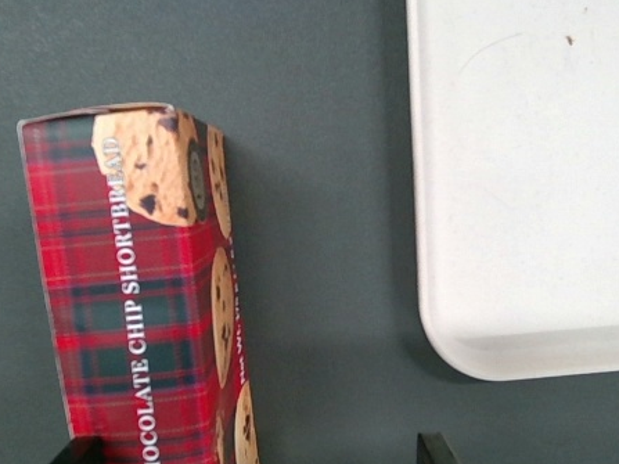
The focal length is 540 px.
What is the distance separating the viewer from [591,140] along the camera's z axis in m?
0.228

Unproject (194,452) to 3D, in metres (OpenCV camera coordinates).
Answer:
(-0.030, 0.058, 0.138)

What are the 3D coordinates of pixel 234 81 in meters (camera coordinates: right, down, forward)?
(-0.030, -0.060, 0.217)

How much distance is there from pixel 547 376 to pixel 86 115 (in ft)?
0.663

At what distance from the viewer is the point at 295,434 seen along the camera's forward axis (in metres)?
0.230

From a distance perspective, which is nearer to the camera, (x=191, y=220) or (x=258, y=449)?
(x=191, y=220)

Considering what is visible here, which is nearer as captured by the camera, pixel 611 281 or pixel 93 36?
pixel 93 36

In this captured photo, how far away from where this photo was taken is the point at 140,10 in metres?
0.212

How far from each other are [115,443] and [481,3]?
20.6cm

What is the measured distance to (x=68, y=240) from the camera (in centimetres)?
13.1

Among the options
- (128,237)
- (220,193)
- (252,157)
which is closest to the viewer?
(128,237)

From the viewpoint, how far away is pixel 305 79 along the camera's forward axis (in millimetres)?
219

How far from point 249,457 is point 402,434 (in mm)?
71

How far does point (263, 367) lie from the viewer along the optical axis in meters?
0.227

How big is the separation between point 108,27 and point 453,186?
0.496 feet

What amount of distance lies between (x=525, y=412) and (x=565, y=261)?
6.9 centimetres

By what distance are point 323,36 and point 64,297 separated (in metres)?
0.144

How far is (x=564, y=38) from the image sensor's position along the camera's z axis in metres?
0.224

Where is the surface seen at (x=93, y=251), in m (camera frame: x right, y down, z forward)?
(-0.053, 0.005, 0.131)

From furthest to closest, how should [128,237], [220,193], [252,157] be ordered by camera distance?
[252,157] → [220,193] → [128,237]

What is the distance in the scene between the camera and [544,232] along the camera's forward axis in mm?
230

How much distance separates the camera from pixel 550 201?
229mm

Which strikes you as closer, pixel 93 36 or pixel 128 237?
pixel 128 237
